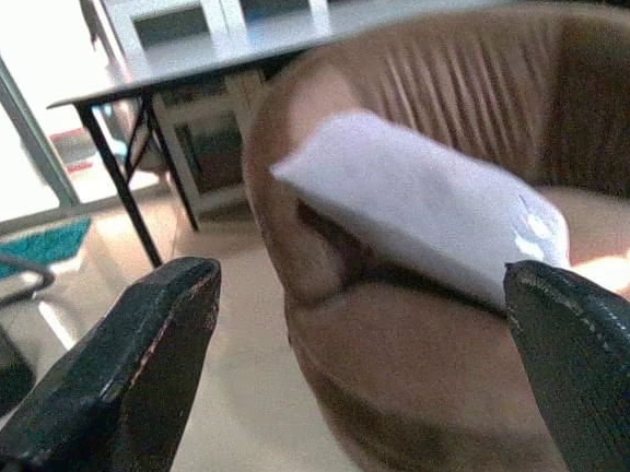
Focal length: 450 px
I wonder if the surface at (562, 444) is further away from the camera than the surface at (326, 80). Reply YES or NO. NO
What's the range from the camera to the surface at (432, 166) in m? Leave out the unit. 0.599
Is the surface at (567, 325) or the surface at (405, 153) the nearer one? surface at (567, 325)
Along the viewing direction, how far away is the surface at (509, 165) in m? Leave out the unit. 0.912
